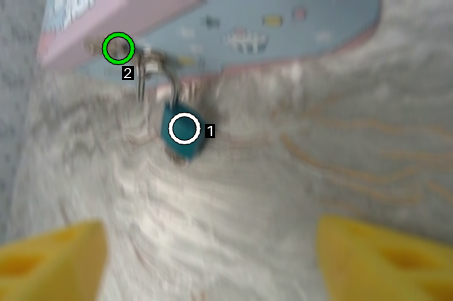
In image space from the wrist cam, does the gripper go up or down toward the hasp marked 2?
In the gripper's camera frame, the direction toward the hasp marked 2 is up.
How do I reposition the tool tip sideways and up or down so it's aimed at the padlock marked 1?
The sideways and vertical offset from the gripper's axis to the padlock marked 1 is 1.2 cm to the left and 0.5 cm up.
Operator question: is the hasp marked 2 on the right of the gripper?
nope
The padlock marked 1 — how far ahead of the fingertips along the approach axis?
For the fingertips to be even with the padlock marked 1, the arm must advance 6.2 cm.
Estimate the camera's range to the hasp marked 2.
In this image, the depth of the hasp marked 2 is roughly 12.5 cm.
